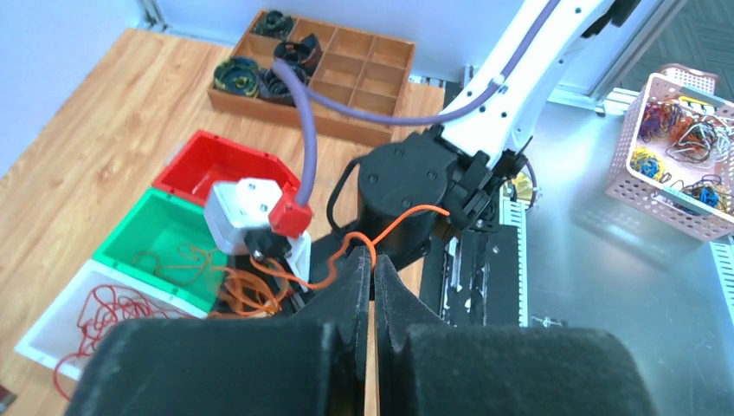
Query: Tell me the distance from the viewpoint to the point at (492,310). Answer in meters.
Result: 0.566 m
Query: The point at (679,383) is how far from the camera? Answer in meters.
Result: 0.534 m
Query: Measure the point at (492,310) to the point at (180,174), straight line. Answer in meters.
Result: 0.523 m
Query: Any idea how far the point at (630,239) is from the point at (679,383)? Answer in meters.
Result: 0.230 m
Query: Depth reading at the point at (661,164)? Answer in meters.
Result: 0.672 m
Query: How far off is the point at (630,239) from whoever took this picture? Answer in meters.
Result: 0.650 m
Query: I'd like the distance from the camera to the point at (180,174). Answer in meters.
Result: 0.576 m
